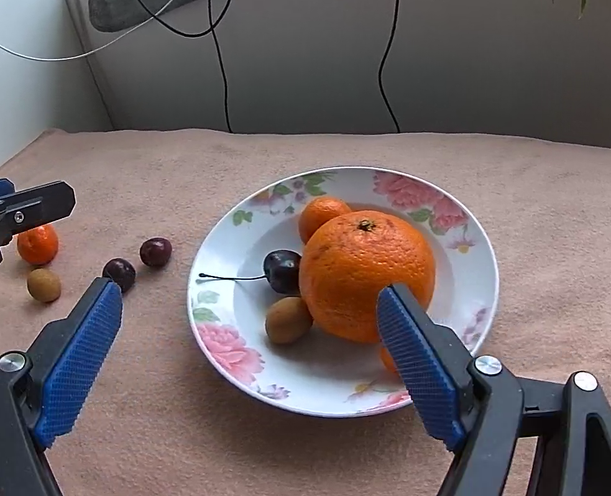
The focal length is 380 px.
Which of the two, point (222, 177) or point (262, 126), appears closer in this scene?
point (222, 177)

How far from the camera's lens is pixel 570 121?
417 mm

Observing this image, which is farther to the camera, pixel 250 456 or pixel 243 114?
pixel 243 114

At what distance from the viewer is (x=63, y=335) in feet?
0.259

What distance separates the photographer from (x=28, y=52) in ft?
1.330

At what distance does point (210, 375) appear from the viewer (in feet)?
0.677

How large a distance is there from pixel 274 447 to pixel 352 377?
0.052 meters

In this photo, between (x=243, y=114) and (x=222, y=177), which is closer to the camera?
(x=222, y=177)

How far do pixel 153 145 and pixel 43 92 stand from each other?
0.884 ft

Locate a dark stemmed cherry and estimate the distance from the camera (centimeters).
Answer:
(283, 270), 22.8 centimeters

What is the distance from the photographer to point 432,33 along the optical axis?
38.9 centimetres

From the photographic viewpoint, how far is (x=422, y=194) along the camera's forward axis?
0.253 meters

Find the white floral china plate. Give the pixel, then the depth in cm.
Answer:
[480,283], 19.9 cm

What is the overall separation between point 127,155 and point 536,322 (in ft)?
1.372

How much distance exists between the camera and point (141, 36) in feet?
1.543

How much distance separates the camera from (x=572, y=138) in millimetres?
434

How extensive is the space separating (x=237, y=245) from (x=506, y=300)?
17.9 centimetres

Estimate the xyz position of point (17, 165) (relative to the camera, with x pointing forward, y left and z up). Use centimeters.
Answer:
(41.2, 39.6, 10.1)

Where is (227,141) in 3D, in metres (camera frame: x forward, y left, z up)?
(0.385, 0.081, 0.112)
